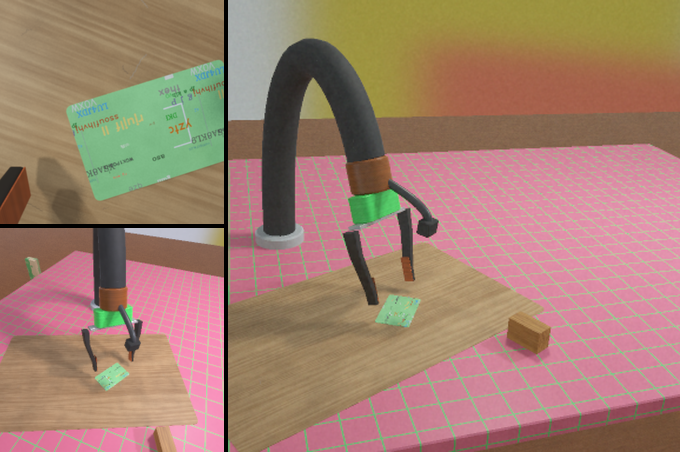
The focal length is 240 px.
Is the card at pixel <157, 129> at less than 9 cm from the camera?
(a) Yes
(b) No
b
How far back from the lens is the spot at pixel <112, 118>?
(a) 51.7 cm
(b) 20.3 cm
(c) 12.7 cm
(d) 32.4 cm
c
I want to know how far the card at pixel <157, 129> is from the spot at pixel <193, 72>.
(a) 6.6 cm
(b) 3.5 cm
b
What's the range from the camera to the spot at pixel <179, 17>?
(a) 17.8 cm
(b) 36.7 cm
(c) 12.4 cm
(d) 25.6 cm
c
